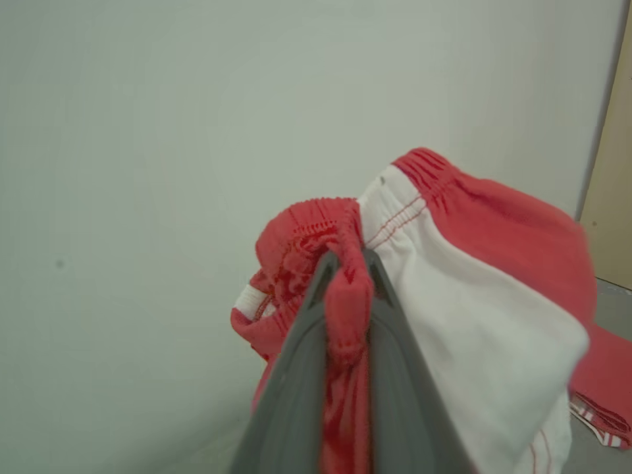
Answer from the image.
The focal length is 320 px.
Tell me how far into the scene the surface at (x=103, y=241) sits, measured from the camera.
around 409 mm
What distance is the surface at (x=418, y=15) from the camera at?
around 497 mm
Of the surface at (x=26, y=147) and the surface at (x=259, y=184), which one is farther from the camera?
the surface at (x=259, y=184)
